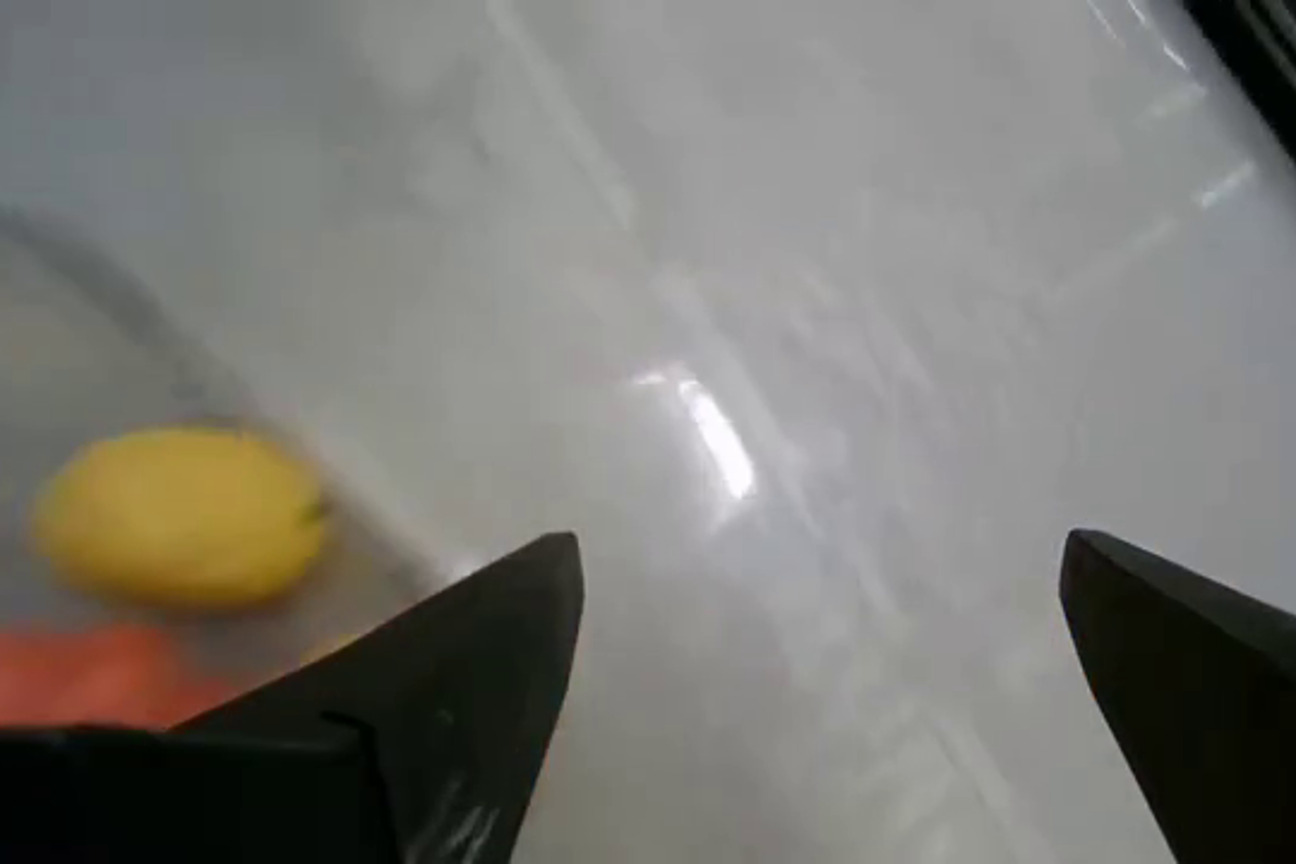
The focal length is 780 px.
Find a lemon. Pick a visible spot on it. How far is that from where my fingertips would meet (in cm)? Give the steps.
Where the fingertips would meet: at (819, 567), depth ≈ 10.9 cm
Lemon: at (181, 510), depth ≈ 20.0 cm
Ahead = object depth - fingertip depth = 20.0 - 10.9 = 9.1 cm
Right of the fingertips ≈ -15.7 cm
Down from the fingertips ≈ 0.1 cm
Straight-line distance = √(ahead² + right² + down²) = √(9.1² + (-15.7)² + 0.1²) = 18.1 cm
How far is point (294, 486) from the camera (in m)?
0.217
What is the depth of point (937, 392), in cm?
29.6
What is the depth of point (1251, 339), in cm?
32.0
